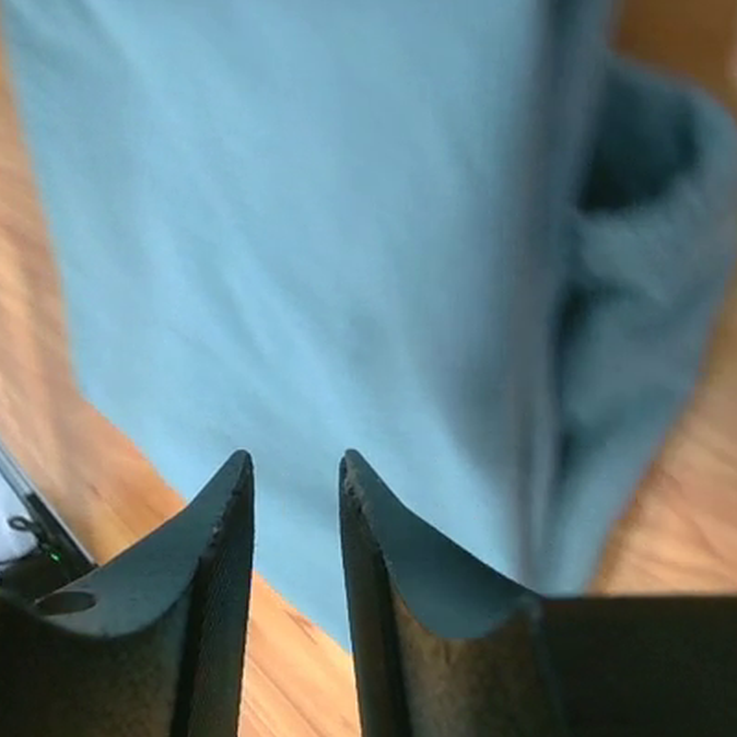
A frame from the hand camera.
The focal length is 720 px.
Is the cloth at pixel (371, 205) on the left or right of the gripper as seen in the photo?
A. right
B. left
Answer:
A.
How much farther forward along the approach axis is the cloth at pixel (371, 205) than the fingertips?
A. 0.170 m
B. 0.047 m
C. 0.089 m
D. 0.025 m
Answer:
B.
